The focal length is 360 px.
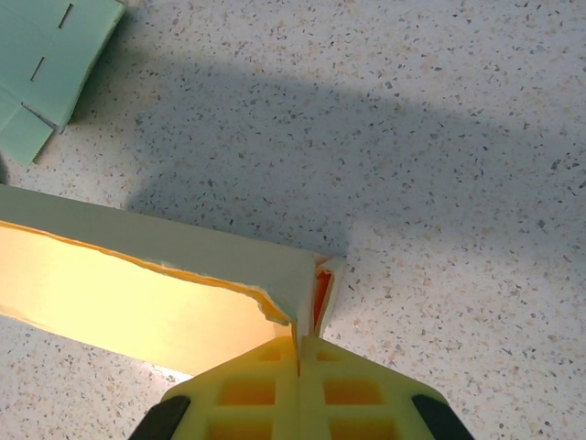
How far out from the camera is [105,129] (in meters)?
0.253

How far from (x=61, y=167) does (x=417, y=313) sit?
0.261 m

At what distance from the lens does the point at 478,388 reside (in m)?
0.186

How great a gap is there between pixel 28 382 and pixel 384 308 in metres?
0.252

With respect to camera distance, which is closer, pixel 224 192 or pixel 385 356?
pixel 385 356

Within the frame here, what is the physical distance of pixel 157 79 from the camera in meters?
0.246

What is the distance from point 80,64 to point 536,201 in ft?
1.028

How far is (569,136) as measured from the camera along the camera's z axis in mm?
185

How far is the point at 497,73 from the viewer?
7.69 inches

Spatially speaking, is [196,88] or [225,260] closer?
[225,260]

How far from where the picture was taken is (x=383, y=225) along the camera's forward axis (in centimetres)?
20.4

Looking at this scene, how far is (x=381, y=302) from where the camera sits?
7.89 inches

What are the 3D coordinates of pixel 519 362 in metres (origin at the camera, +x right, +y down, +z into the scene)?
(0.116, 0.071, 0.182)

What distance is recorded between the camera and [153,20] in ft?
0.822

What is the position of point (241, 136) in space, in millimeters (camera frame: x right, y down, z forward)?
(-34, -56, 228)

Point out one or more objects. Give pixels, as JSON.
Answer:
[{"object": "long side wall", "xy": [157, 242]}]

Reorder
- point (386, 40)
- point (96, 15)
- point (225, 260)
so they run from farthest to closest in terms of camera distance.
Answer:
point (96, 15), point (386, 40), point (225, 260)

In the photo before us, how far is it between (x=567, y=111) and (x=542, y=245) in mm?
72
